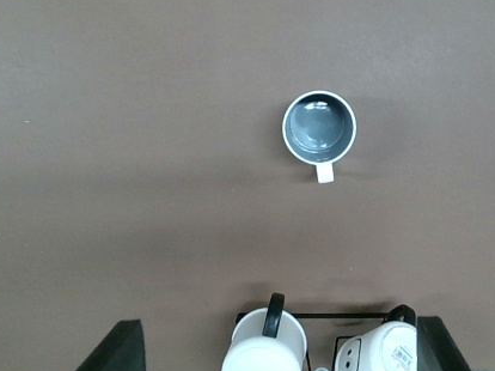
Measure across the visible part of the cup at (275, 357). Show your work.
True span ~ 8.2 cm
Edges: (230, 343), (301, 366)
Span in the image = sqrt((301 - 230)**2 + (366 - 343)**2) = 75 px
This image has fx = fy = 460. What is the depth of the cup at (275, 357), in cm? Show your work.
Distance from the camera = focal length * true span / span in the image = 460 * 8.2 / 75 = 50.3 cm
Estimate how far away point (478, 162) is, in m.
0.612
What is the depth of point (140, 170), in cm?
61.8
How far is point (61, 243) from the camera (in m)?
0.631
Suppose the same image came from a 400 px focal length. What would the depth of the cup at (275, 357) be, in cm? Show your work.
Distance from the camera = focal length * true span / span in the image = 400 * 8.2 / 75 = 43.7 cm
